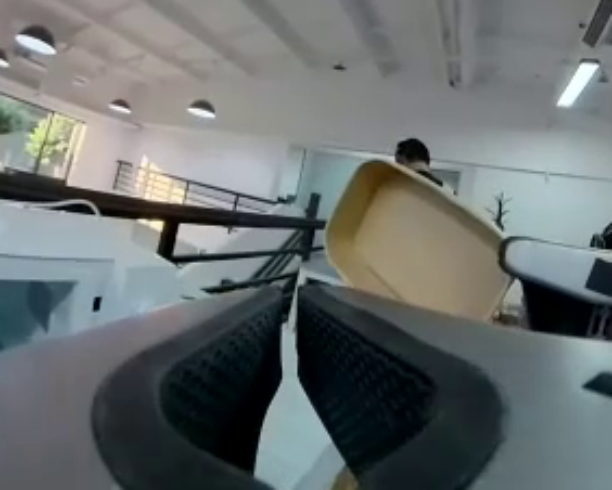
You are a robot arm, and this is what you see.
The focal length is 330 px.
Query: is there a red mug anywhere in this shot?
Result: No, there's no red mug in view.
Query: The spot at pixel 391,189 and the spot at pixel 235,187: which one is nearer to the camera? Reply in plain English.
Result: Looks like the spot at pixel 391,189.
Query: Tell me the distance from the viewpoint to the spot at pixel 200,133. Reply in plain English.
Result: That's 21.5 feet.
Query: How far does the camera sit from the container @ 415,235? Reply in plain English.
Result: 1.0 feet.
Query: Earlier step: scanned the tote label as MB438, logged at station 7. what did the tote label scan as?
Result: The tote label scanned as MB438.
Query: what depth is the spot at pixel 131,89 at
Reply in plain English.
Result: I'd estimate 21.3 feet.
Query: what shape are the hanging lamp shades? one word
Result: Dome
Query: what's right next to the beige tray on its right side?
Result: A grey piece with a black edge is next to the tray on its right.
